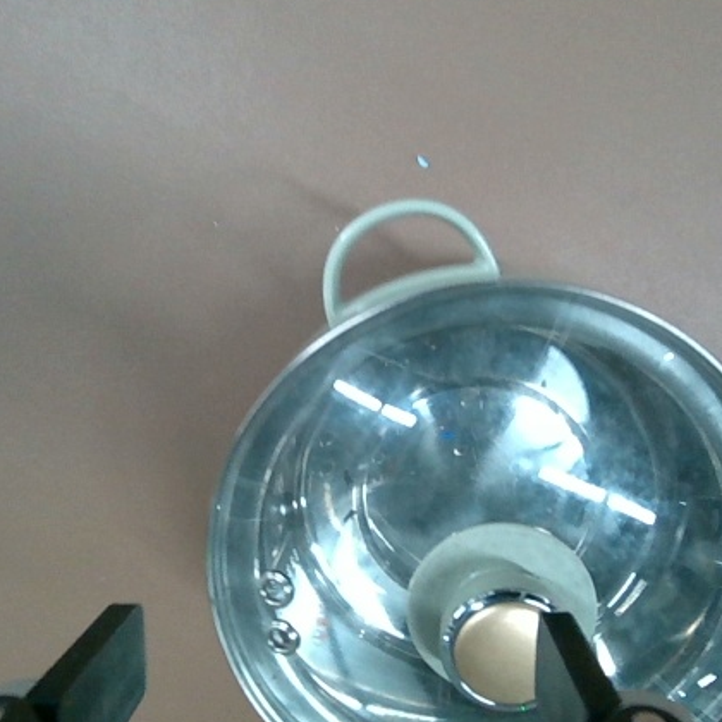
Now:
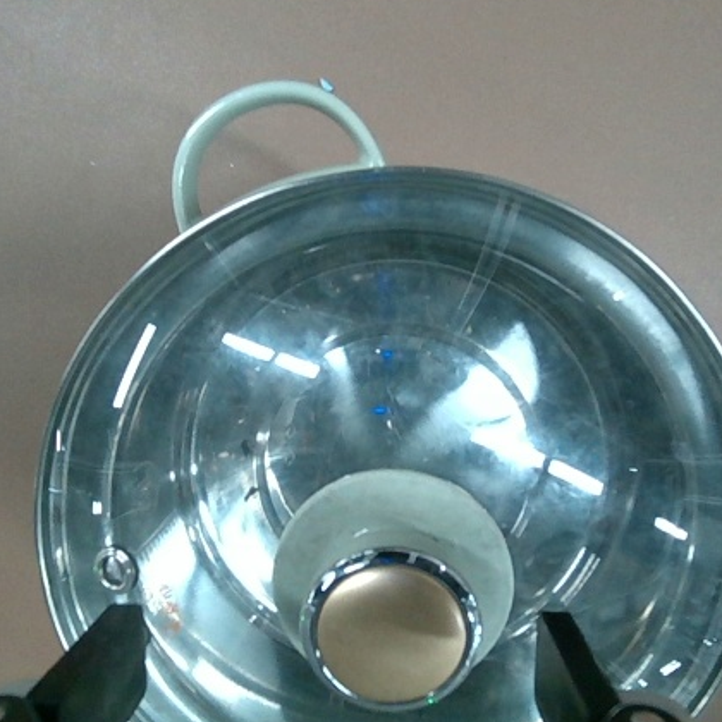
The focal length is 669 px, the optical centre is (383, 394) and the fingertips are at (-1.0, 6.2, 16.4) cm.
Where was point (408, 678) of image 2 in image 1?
[524, 686]
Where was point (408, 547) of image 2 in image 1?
[519, 587]
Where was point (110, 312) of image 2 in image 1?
[267, 396]
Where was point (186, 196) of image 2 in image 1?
[334, 292]
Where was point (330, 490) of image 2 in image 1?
[454, 541]
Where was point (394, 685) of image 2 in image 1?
[514, 691]
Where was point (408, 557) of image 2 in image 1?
[519, 595]
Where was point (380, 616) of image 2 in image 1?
[503, 641]
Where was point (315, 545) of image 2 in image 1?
[447, 587]
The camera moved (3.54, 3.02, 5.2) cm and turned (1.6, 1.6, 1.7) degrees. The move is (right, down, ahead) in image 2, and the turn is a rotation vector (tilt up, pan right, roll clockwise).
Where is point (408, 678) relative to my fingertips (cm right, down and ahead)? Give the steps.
Same point in image 1: (524, 686)
Lens distortion: small
Corrected for the turn = (524, 686) rotated by (-1.6, -1.6, -1.7) degrees = (515, 703)
Disparity in x = 515 - 408 = 107 px
Pixels from centre = 515 - 383 = 132 px
Depth = (focal length * move right - pixels from centre * move ahead) / disparity = (669 * 3.54 - 132 * 5.2) / 107 = (2368.26 - 686.4) / 107 = 1681.86 / 107 = 15.7 cm
Right of the camera = (x - centre x) * depth / focal length = (408 - 383) * 15.7 / 669 = 0.6 cm
Down from the camera = (y - centre y) * depth / focal length = (678 - 394) * 15.7 / 669 = 6.7 cm
From the fingertips = (right, down, depth) - fingertips = (0.6, 6.7, 15.7) - (-1.0, 6.2, 16.4) = (1.6, 0.5, -0.7) cm
Between the fingers? yes
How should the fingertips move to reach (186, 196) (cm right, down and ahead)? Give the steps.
Same point in image 1: (334, 292)
Lens distortion: small
Corrected for the turn = (334, 292) rotated by (-1.6, -1.6, -1.7) degrees = (313, 313)
Disparity in x = 313 - 186 = 127 px
Pixels from centre = 313 - 383 = -70 px
Depth = (focal length * move right - pixels from centre * move ahead) / disparity = (669 * 3.54 - (-70) * 5.2) / 127 = (2368.26 - (-364)) / 127 = 2732.26 / 127 = 21.5 cm
Right of the camera = (x - centre x) * depth / focal length = (186 - 383) * 21.5 / 669 = -6.3 cm
Down from the camera = (y - centre y) * depth / focal length = (196 - 394) * 21.5 / 669 = -6.4 cm
From the fingertips = (right, down, depth) - fingertips = (-6.3, -6.4, 21.5) - (-1.0, 6.2, 16.4) = (-5.3, -12.6, 5.1) cm
Between the fingers? no
